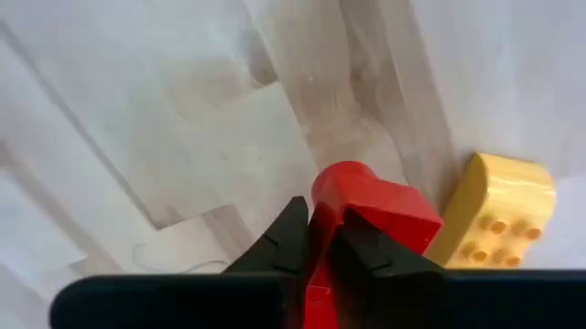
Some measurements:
how far away is the spot at pixel 493,263 from the camera in this shot
[centimetres] Round it. Format: JSON
Answer: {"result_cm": 13}
i need the depth for the spot at pixel 393,221
[centimetres] Round it. Format: JSON
Answer: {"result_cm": 9}
Is distance camera to the spot at pixel 552,199 smaller than 30 centimetres? Format: JSON
Answer: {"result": true}
Distance from the spot at pixel 458,187 to the spot at pixel 106,189 (centimetres)? Round it. Format: JSON
Answer: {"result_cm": 17}
Is distance camera to the spot at pixel 236,98 smaller than 31 centimetres? Format: JSON
Answer: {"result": true}
Estimate how far from the lens the spot at pixel 291,192 is. [centimetres] Round it. Format: JSON
Answer: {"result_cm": 14}
Let me know the depth of the spot at pixel 106,189. [centimetres] Round it. Format: JSON
Answer: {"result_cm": 14}
